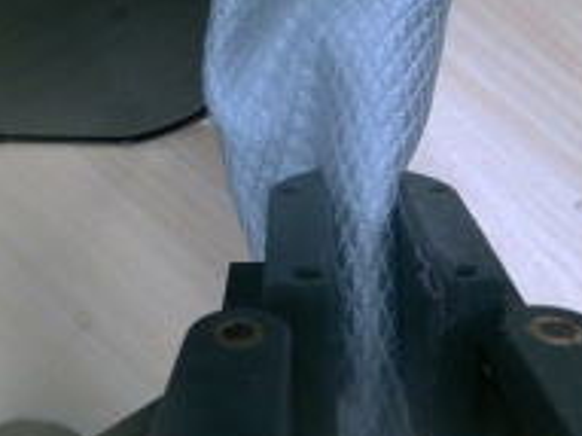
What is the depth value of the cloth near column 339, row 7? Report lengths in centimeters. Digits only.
9.7
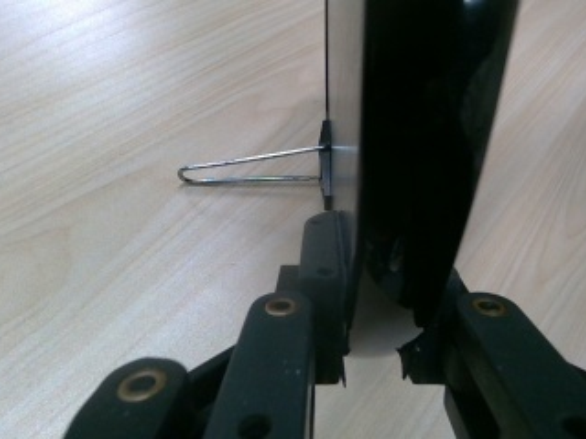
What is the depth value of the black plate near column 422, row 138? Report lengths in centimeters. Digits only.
4.8
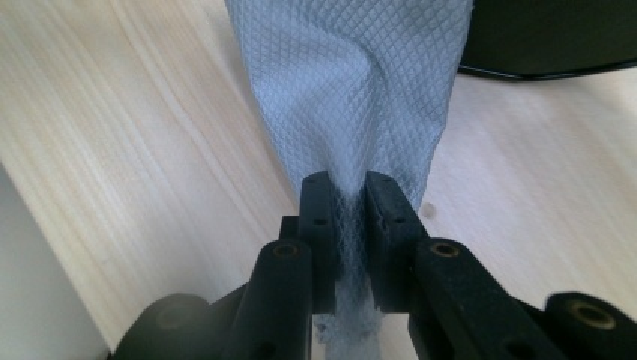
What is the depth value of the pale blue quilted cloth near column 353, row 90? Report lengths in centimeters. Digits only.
9.1
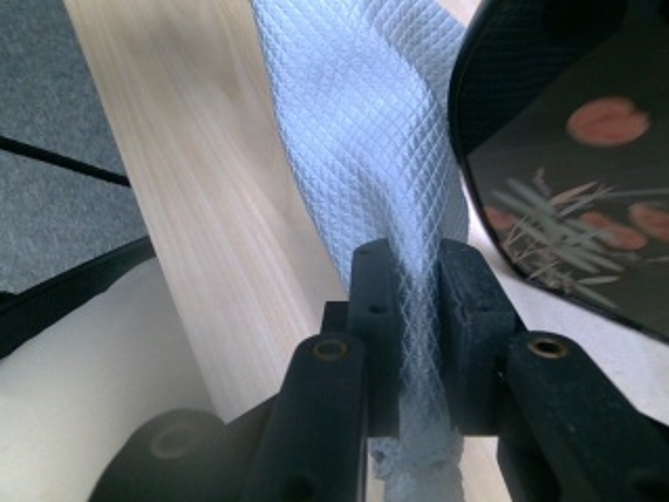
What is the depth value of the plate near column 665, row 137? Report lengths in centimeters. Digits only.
9.2
